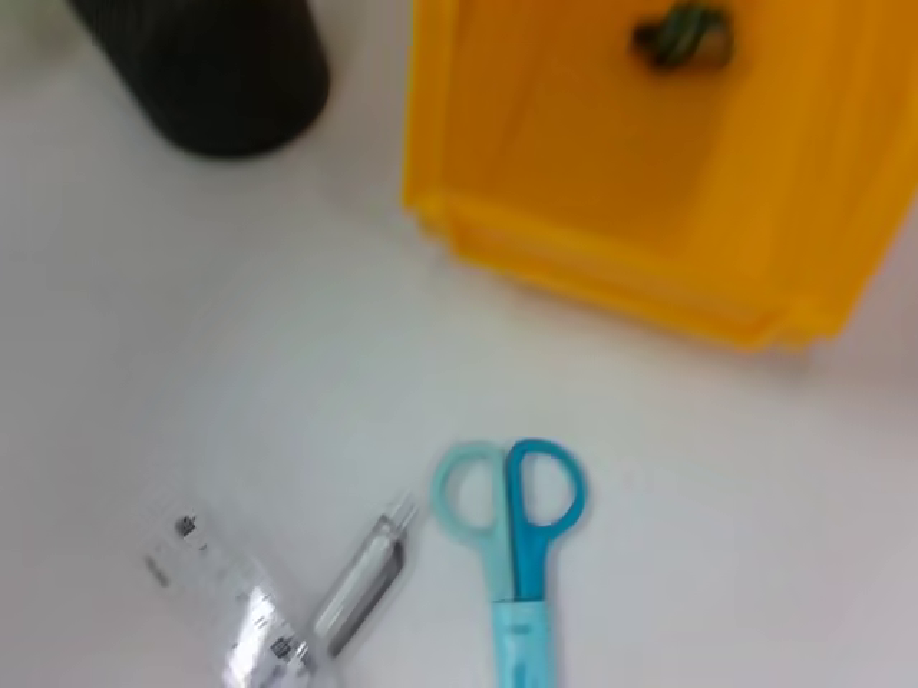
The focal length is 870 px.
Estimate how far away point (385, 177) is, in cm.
35.4
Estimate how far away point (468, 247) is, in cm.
29.6
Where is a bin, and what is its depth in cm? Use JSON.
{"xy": [574, 244], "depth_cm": 26.9}
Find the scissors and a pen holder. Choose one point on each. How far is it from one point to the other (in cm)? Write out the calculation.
Scissors: at (515, 532), depth ≈ 29.4 cm
Pen holder: at (208, 65), depth ≈ 30.2 cm
Gap in the image plane ≈ 19.2 cm
Depth gap = 30.2 − 29.4 = 0.8 cm
Distance = √(gap in the image plane² + depth gap²) = √(19.2² + 0.8²) = 19.2 cm
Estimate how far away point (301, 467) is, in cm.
31.0
